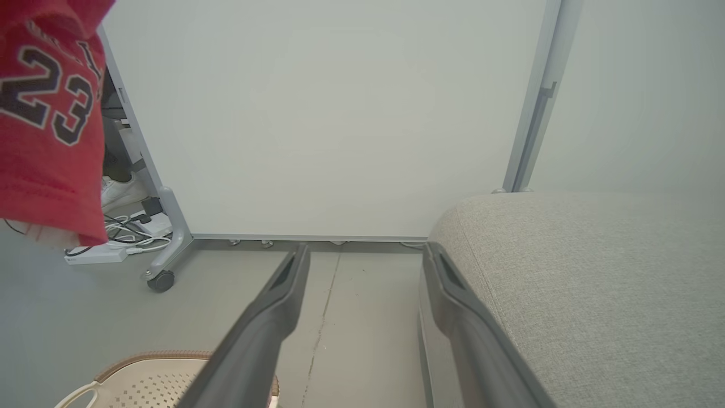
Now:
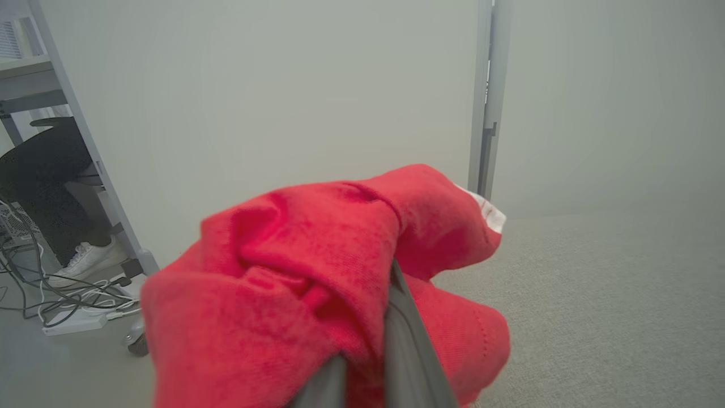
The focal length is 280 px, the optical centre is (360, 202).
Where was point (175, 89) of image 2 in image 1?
[205, 14]
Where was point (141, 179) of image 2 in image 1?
[165, 113]
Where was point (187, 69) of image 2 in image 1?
out of view
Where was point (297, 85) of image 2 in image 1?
[338, 19]
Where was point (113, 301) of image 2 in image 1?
[133, 237]
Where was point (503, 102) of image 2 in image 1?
[566, 62]
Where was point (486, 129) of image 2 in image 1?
[543, 89]
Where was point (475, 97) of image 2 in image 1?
[536, 53]
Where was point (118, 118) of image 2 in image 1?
[142, 43]
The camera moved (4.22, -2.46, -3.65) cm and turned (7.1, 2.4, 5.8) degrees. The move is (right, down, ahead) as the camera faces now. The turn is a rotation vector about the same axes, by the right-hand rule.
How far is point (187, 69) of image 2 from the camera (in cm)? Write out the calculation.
Match in image 1: out of view, so can't triangulate
Depth: about 61.2 cm
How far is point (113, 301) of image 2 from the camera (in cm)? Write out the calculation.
Match in image 1: (133, 237)
Lens distortion: small
With the camera's turn undone = (133, 237) rotated by (-7.1, -2.4, -5.8) degrees = (113, 300)
Disparity in y = 300 - 301 = -1 px, too small to triangulate
Depth: about 92.5 cm
